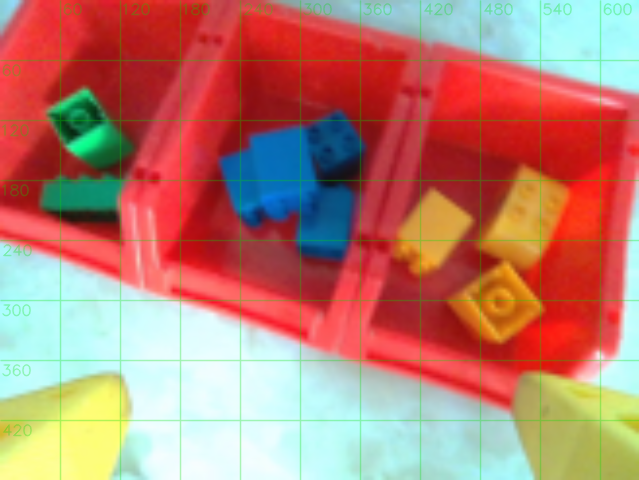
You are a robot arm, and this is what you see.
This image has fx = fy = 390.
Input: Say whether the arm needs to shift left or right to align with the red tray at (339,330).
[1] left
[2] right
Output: 2
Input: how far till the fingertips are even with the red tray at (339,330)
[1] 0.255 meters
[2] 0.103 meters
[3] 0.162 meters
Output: 2
